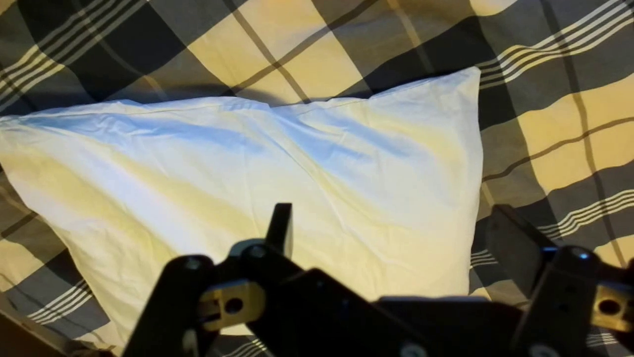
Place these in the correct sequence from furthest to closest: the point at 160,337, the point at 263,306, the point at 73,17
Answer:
the point at 73,17, the point at 263,306, the point at 160,337

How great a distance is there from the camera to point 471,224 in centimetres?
51.7

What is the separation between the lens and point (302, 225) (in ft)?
1.58

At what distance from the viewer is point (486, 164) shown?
0.54m

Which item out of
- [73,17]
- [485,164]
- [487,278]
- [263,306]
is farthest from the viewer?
[487,278]

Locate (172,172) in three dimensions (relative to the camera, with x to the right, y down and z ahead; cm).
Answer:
(-18.5, -1.0, 45.7)

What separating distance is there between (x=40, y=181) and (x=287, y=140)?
1.070 feet

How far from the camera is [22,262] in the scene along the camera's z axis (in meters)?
0.62

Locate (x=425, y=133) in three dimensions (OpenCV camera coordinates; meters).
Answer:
(0.136, -0.059, 0.465)

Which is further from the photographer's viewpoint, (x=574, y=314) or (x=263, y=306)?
(x=263, y=306)

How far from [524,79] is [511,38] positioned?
5.8 centimetres

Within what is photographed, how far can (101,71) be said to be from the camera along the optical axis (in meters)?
0.46

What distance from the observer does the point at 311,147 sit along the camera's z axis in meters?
0.46

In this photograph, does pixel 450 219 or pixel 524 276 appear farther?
pixel 450 219

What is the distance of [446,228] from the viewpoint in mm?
503

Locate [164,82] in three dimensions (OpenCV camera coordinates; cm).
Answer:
(-20.2, -12.7, 47.3)

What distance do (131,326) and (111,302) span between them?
0.07 metres

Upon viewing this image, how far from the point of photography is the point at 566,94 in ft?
1.57

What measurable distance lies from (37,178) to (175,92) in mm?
207

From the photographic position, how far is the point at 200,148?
0.45 metres

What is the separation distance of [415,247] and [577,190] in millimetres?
286

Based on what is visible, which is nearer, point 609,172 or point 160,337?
point 160,337

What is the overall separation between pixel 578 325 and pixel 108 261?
0.60m
